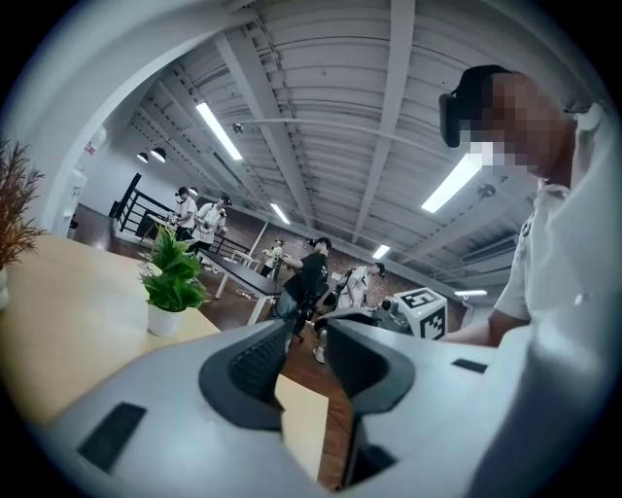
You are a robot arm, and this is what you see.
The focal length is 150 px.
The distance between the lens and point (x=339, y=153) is two hundred three centimetres.
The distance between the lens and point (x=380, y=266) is two hundred thirty-eight centimetres.
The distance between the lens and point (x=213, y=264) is one hundred fifty-three centimetres.
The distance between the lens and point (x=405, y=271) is four hundred thirteen centimetres.
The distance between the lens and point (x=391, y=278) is four hundred twenty-four centimetres.
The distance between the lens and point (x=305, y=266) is one hundred forty-eight centimetres.
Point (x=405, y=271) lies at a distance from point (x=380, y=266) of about two hundred fifty-seven centimetres.
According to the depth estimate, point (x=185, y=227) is two hundred fifty-one centimetres from the camera.
